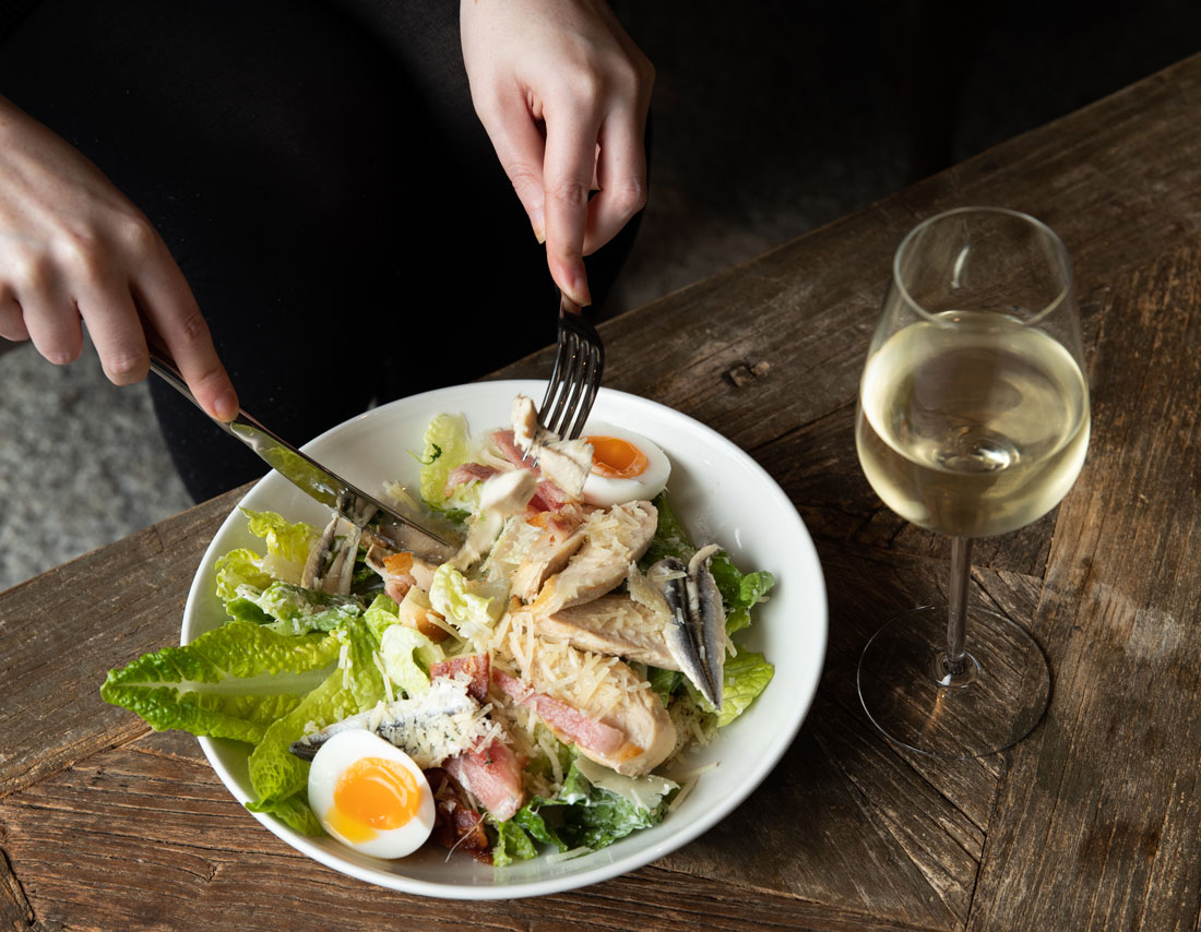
Prompt: Give me the width of the white ceramic bowl at pixel [700, 505], please.
Response: Approximately 272 mm

Prompt: To pick up the romaine lettuce leaf at pixel [223, 681], how wide is it across?
Response: Approximately 44 mm

Prompt: Across, is the soft boiled egg half at pixel [370, 796] bigger than 60 mm?
Response: No

Prompt: Can you estimate how wide the silver fork at pixel [572, 373] actually is?
Response: Approximately 21 mm

Prompt: I'm wondering whether the wine glass at pixel [971, 463] is less wide than 30 mm.
Response: No

Prompt: Not the pixel distance, the real one: how far is the romaine lettuce leaf at pixel [223, 681] from the table knife at pixel [323, 479]?
Response: Approximately 98 mm

Prompt: What is the longest measurement of the wine glass at pixel [971, 463]?
Response: Approximately 201 mm

